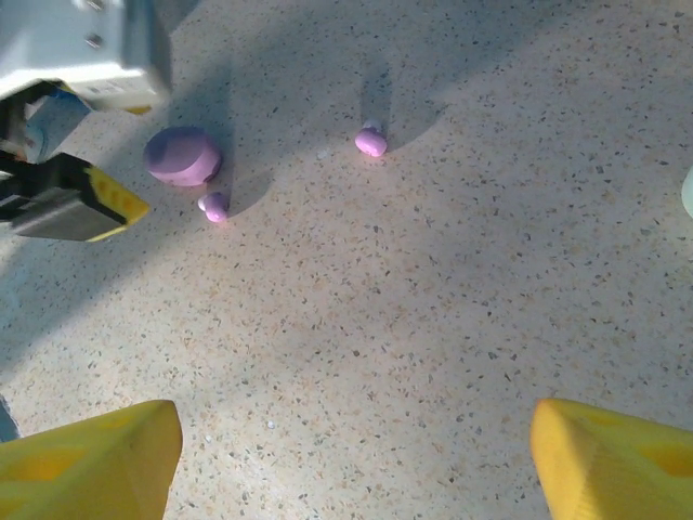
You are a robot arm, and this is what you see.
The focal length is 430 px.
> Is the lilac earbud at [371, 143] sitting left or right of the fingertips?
right
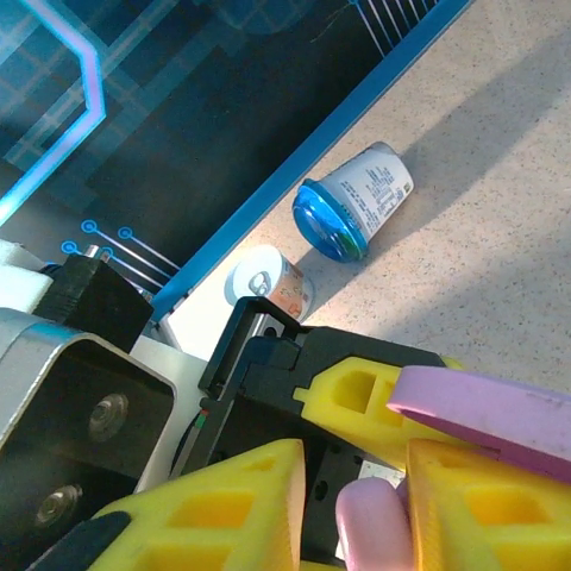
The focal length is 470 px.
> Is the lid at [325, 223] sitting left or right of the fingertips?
left
